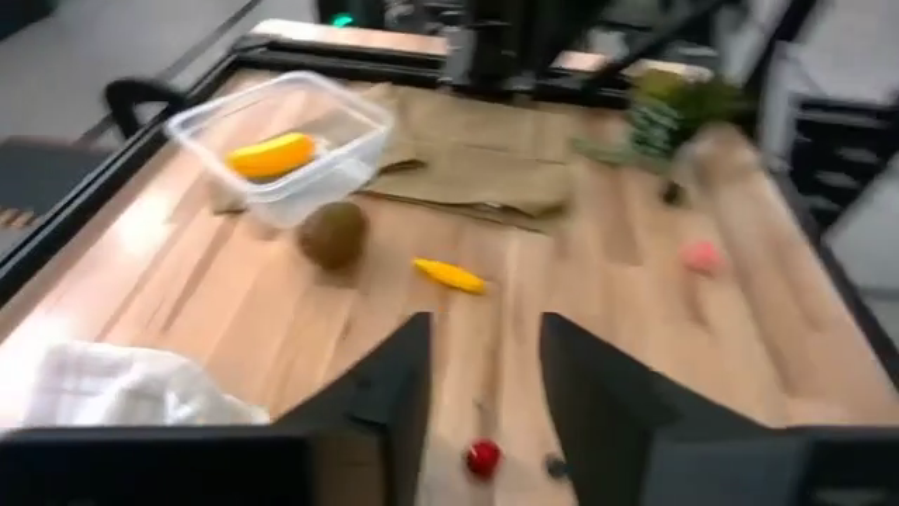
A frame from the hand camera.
Horizontally, the gripper falls on this side of the brown kiwi-like ball in the photo: right
The move from the brown kiwi-like ball at <332, 231> to the yellow toy banana at <451, 274> in camera left/right, up/down and forward/back is 10.2 cm right, 3.8 cm down and 1.2 cm forward.
